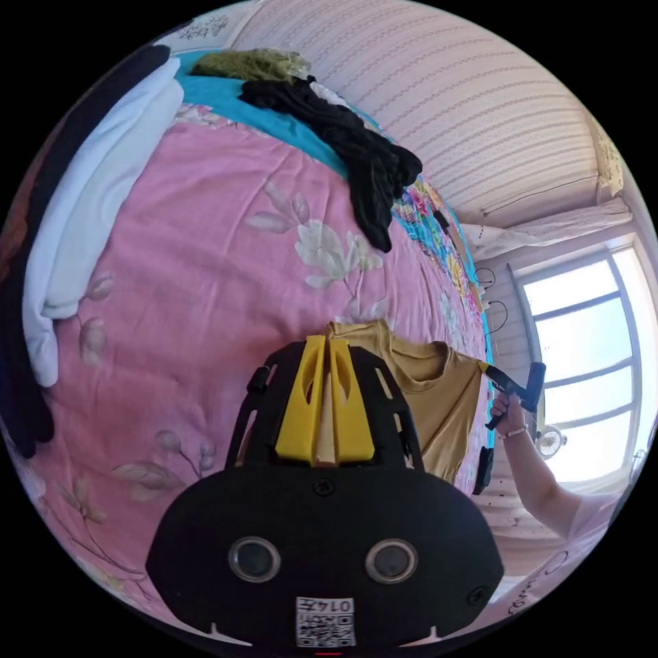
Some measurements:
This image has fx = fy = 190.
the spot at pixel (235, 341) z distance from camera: 6.9in
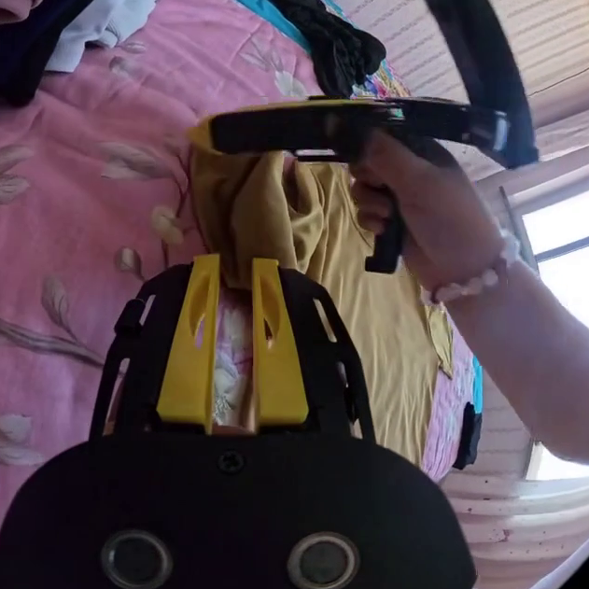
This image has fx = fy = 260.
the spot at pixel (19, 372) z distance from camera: 4.0in
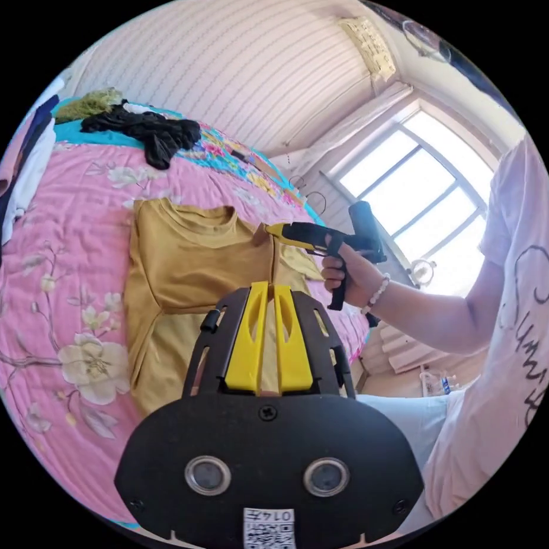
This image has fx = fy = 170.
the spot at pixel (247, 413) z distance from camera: 1.7in
